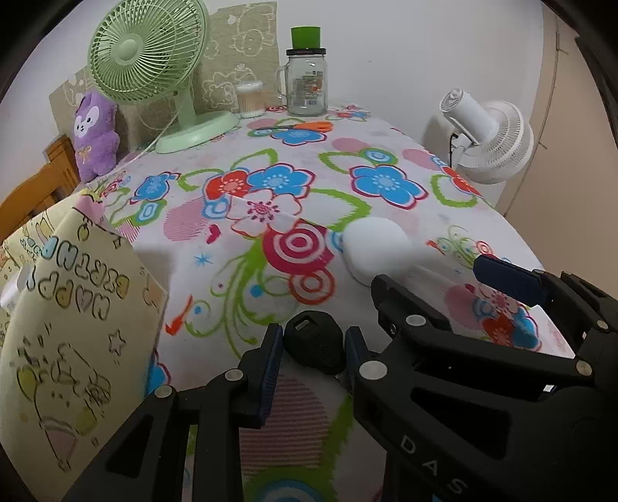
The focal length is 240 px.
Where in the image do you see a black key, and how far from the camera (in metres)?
[315,342], 0.118 metres

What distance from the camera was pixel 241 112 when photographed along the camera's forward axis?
39.8 centimetres

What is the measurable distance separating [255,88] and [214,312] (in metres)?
0.442

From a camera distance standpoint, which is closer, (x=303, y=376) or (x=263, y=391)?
(x=263, y=391)

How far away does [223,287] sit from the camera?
15.3 cm

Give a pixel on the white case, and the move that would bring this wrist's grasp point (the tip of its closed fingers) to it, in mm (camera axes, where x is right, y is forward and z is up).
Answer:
(377, 247), offset (42, 17, 49)

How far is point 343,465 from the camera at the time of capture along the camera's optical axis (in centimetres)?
8.7

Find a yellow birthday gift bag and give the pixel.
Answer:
(77,328)

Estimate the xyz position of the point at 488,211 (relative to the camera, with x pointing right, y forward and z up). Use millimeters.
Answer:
(195, 203, 64)

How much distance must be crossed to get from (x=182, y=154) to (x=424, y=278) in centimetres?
38.0

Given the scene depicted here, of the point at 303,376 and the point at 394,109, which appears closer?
the point at 303,376

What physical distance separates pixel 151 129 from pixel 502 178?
2.888 feet

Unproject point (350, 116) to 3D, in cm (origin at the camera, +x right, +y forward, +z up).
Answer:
(7.6, 38.2, 29.5)

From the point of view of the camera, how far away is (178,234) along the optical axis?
0.187 m

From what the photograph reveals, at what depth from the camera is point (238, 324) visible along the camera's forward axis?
0.447ft

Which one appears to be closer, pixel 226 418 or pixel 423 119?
pixel 226 418

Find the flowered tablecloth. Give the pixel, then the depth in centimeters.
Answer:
[270,185], 22.4 centimeters

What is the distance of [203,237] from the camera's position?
0.182m

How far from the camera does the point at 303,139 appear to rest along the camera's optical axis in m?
0.300

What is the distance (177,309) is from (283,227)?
0.102 meters

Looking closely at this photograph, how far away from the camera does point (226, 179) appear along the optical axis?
0.787ft
